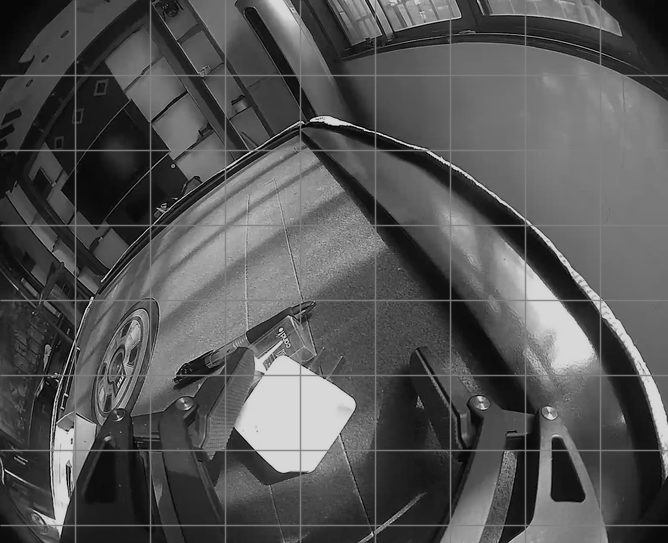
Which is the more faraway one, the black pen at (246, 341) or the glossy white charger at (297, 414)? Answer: The black pen
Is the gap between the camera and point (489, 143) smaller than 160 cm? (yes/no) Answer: Yes
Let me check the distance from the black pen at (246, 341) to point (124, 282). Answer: Approximately 53.0 cm
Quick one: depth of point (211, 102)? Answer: Approximately 156.3 cm
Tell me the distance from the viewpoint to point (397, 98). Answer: Approximately 110.9 cm
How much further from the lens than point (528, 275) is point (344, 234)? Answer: Approximately 9.8 cm
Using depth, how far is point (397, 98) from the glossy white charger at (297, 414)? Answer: Approximately 150.6 cm
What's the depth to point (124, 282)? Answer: Approximately 46.3 cm
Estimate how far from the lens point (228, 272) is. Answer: Approximately 25.1 cm
